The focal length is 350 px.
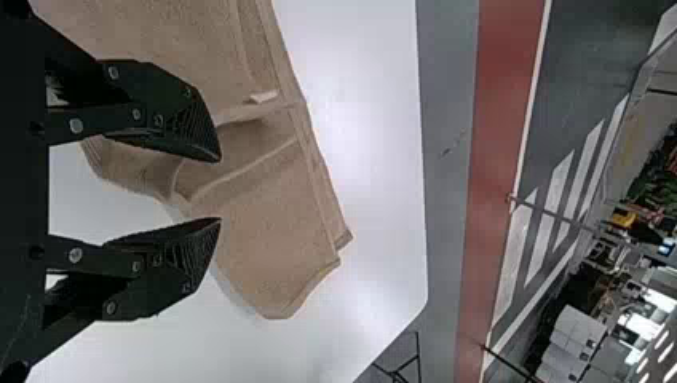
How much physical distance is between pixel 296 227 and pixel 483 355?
576.5 centimetres

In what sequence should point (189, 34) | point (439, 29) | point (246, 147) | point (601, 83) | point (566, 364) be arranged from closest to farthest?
point (189, 34) → point (246, 147) → point (439, 29) → point (601, 83) → point (566, 364)

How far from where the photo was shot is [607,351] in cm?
699.0

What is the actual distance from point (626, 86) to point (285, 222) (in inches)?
250.48

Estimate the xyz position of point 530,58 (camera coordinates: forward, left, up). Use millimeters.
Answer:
(2560, -1434, 986)

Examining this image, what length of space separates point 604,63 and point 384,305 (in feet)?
14.853

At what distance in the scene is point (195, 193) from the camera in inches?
13.34

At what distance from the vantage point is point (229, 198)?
36.5 centimetres

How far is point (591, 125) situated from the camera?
4397 millimetres

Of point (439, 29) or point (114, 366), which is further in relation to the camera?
point (439, 29)

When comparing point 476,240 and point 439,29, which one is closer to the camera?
point 439,29

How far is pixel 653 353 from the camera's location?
6.734 meters

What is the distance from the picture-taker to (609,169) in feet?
20.240

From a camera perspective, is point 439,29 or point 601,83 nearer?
point 439,29

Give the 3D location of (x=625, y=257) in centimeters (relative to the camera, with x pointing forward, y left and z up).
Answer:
(729.8, -610.7, -144.5)

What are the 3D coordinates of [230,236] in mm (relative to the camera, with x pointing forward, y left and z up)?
(388, 121, -53)

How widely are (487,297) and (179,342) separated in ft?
14.566

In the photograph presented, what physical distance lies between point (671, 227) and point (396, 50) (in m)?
10.725

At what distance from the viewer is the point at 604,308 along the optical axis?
7235 millimetres

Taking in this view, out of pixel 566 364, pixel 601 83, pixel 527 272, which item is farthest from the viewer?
pixel 566 364

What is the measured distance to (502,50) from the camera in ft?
7.356

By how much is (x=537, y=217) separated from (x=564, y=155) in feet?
2.635

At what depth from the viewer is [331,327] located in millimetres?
610
